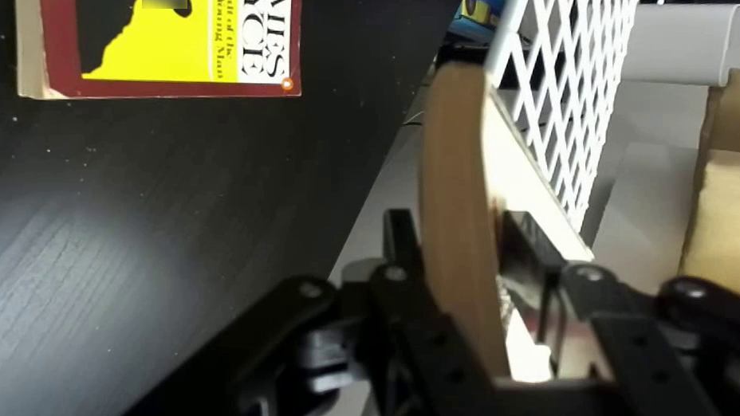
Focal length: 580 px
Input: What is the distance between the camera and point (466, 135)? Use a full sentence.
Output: Along the camera's viewing axis, point (466, 135) is 14.0 cm out.
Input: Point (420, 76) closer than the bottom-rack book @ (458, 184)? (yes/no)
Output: No
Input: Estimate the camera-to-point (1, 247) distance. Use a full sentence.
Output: The camera sees point (1, 247) at a depth of 24.2 cm.
